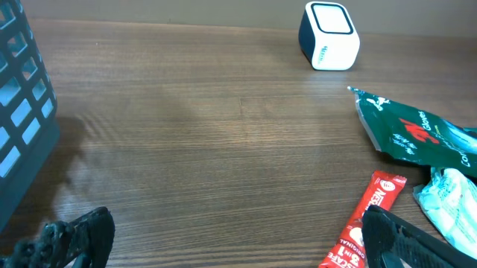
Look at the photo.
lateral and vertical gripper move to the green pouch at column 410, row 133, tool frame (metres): 0.210 right and 0.057 down
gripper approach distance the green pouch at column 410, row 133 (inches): 7.7
